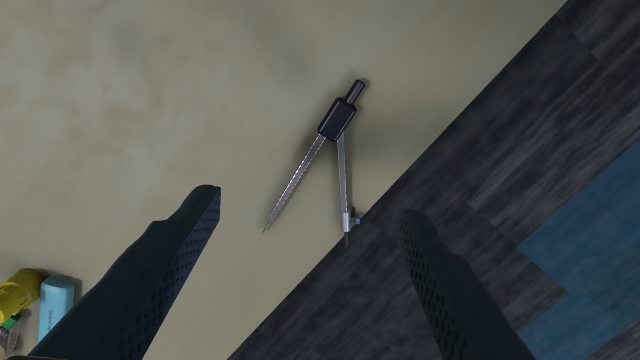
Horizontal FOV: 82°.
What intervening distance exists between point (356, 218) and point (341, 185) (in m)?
0.026

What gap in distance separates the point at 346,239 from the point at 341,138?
0.071m

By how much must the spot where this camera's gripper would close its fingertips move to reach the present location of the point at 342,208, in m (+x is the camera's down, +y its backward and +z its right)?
(0.003, -0.074, 0.019)

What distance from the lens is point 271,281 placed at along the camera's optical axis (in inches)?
10.61

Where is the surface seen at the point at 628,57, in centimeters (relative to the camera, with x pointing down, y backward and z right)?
(-30.8, -92.9, 77.5)

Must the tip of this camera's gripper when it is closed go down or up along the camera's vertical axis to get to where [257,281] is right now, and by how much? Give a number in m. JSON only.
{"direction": "down", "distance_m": 0.058}

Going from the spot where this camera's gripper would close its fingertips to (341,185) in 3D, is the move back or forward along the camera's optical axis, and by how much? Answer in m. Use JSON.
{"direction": "forward", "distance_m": 0.069}

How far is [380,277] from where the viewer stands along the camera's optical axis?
3.769 feet

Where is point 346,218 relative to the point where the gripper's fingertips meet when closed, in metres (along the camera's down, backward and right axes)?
(0.010, -0.076, 0.021)

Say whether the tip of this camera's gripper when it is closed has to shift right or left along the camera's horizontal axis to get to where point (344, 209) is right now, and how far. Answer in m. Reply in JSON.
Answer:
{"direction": "right", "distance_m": 0.020}

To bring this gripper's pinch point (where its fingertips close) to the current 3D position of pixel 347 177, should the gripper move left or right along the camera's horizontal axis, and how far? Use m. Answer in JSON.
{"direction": "right", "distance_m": 0.022}

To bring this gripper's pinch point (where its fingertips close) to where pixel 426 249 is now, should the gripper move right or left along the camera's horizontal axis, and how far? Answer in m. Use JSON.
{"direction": "right", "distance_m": 0.042}

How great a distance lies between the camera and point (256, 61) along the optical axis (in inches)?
8.57

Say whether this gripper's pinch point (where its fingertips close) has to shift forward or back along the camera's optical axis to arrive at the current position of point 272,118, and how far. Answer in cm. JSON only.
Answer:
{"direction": "forward", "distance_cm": 6.2}

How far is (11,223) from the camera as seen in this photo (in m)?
0.253

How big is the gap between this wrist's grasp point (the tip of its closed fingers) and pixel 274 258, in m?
0.107

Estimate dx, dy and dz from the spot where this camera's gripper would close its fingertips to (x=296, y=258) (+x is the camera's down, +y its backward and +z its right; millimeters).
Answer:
(40, -95, -13)

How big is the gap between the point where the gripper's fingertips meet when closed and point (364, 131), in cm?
8.5

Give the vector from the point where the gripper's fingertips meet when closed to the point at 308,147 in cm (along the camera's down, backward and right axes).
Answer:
(-3.6, -6.8, -0.3)
